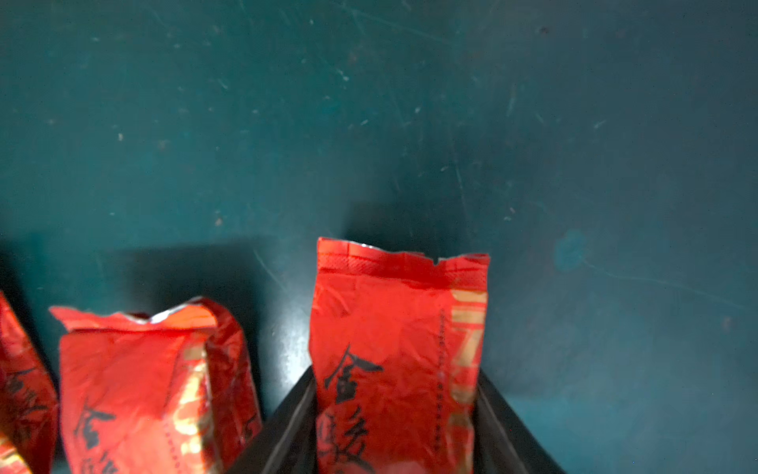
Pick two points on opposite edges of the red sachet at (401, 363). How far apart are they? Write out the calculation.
Physical size ≈ 4.4 cm
Edge pixels: (310, 355), (478, 370)
Size in pixels = √((478 - 310)² + (370 - 355)²) = 169 px
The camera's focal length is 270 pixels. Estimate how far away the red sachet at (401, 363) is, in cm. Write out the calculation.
Distance = focal length · physical size / size in pixels = 270 · 4.4 / 169 = 7.0 cm
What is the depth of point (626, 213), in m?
0.098
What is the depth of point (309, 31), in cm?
9.4
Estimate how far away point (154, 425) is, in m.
0.080
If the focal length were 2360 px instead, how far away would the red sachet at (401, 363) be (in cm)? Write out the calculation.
Distance = focal length · physical size / size in pixels = 2360 · 4.4 / 169 = 61.4 cm
